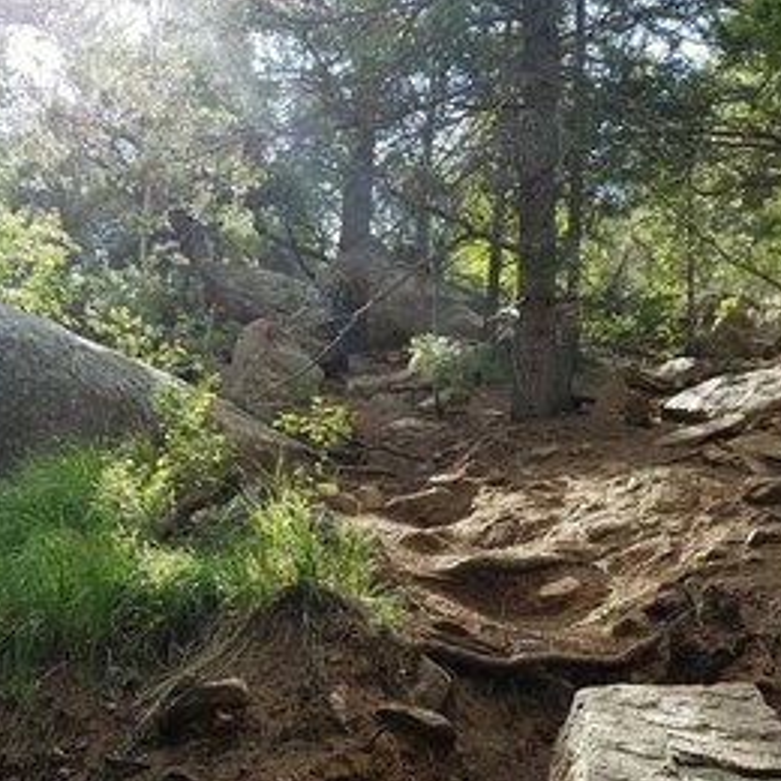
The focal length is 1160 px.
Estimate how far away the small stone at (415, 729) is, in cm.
446.5
